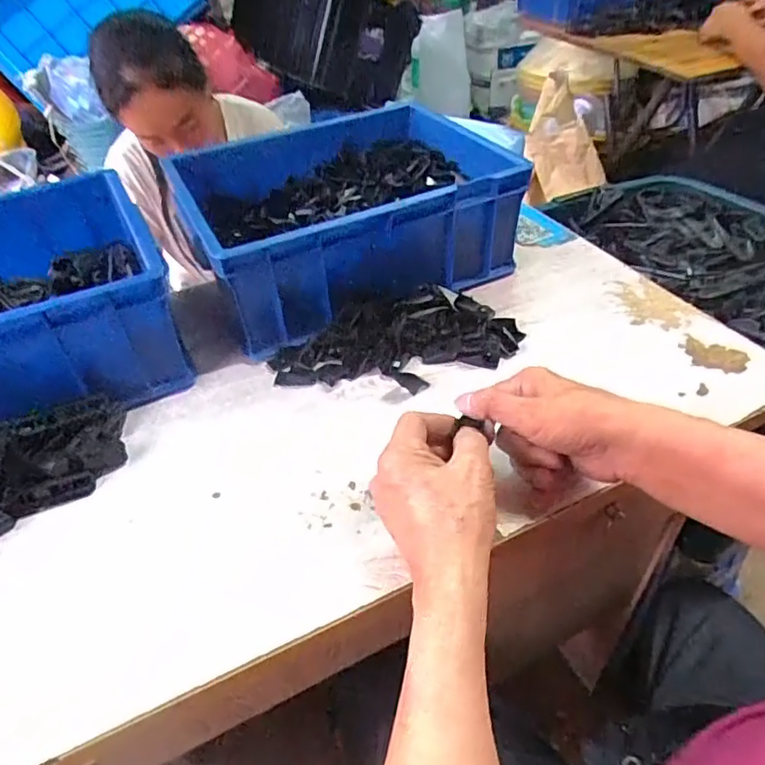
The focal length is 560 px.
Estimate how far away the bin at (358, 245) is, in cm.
66.2
